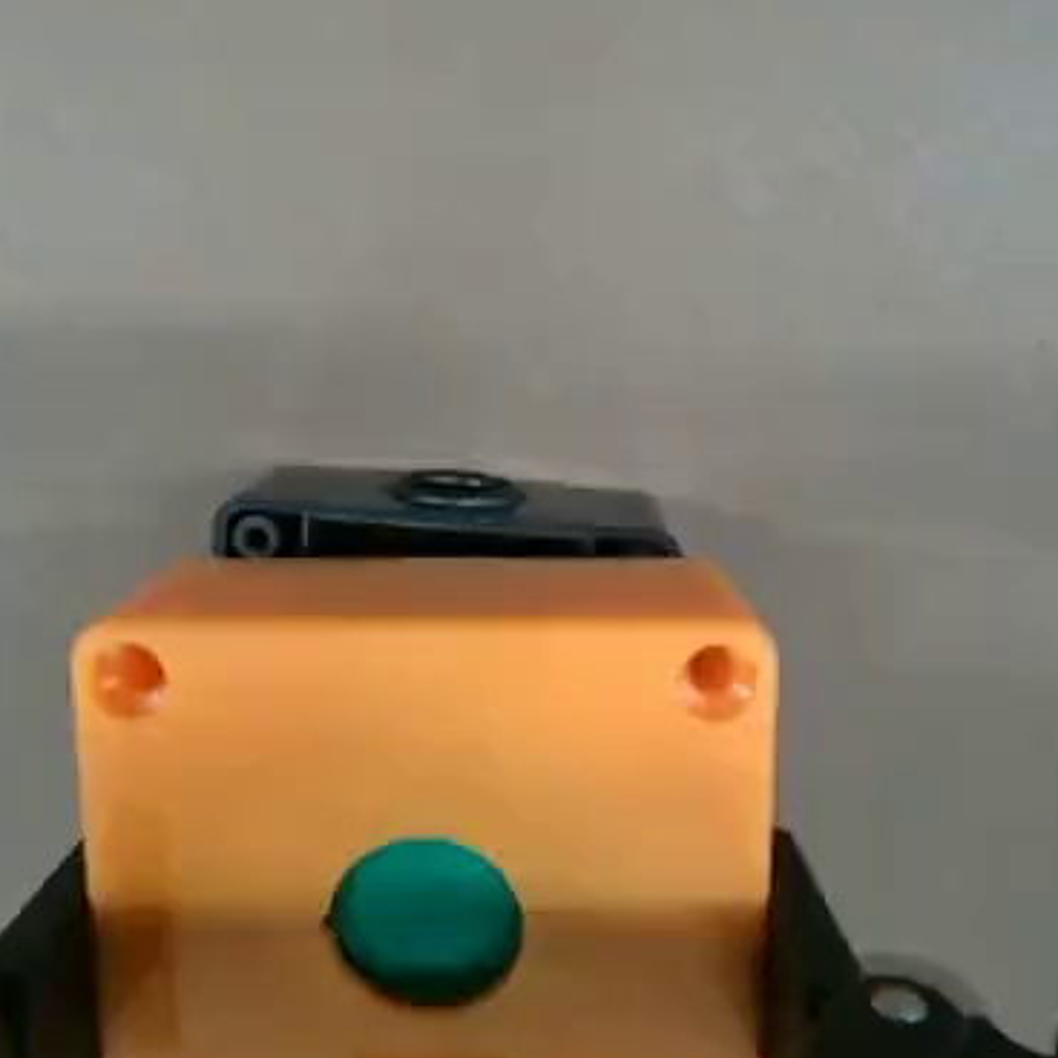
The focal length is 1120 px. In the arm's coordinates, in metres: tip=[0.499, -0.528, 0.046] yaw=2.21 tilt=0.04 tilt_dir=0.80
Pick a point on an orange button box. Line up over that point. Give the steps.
Orange button box: pixel (424, 855)
Where the gripper would land: (449, 854)
Gap right in the image ≈ -0.001 m
Gap up in the image ≈ 0.016 m
Image right, in the arm's axes = (cos(yaw), sin(yaw)) = (cos(2.21), sin(2.21)) = (-0.597, 0.803)
Image up, in the arm's axes = (-sin(yaw), cos(yaw)) = (-0.803, -0.597)
Move = gap right × image right + gap up × image up = -0.001 × (-0.597, 0.803) + 0.016 × (-0.803, -0.597) = (-0.012, -0.010) m
Target = tip + move = (0.499, -0.528) + (-0.012, -0.010) = (0.487, -0.538) m
Length of the move = √((-0.012)² + (-0.010)²) = 0.016 m
Lined up already (within 0.02 m)? 0.016 < 0.02, so yes
